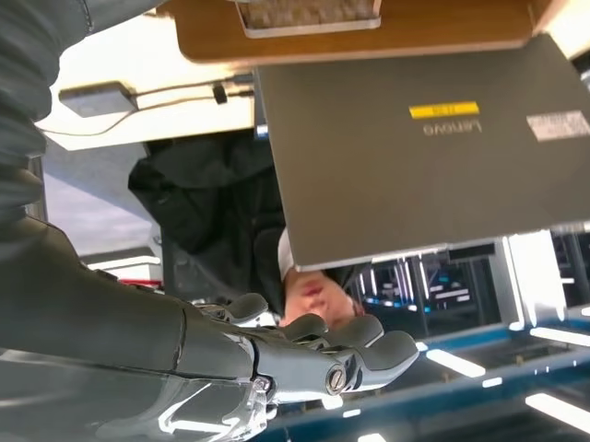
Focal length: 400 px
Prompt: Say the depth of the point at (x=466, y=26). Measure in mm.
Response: Maybe 201mm.

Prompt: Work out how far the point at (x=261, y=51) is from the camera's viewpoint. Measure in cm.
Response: Somewhere near 18.3cm.

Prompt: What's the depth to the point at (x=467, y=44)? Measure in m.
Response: I'd say 0.200m.

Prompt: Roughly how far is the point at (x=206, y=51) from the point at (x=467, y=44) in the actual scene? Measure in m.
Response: Around 0.131m, point to point.

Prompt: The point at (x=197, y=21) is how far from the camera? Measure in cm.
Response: 18.2cm or so.

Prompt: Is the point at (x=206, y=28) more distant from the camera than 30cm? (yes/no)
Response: No.

